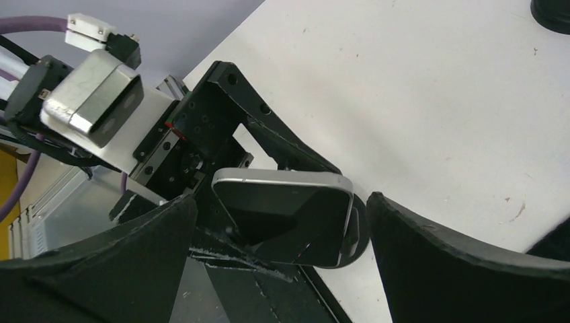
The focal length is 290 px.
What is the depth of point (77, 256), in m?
0.07
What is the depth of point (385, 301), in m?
0.34
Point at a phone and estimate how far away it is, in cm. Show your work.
Position in the image: (288, 206)
Edge pixels: (229, 215), (348, 220)
Span in pixels = sqrt((348 - 229)^2 + (220 - 215)^2) = 119 px
Physical span: about 6.5 cm
Depth = focal length * physical span / span in pixels = 290 * 6.5 / 119 = 15.8 cm
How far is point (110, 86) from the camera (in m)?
0.15
